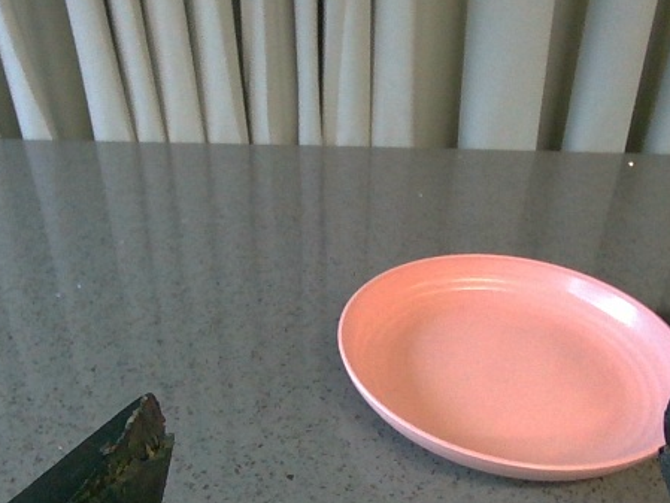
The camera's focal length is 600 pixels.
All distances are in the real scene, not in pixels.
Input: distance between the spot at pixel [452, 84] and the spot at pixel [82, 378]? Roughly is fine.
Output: roughly 56 centimeters
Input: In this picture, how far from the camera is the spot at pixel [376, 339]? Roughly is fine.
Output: roughly 36 centimeters
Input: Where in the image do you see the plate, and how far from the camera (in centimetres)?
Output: [517, 358], 35 centimeters
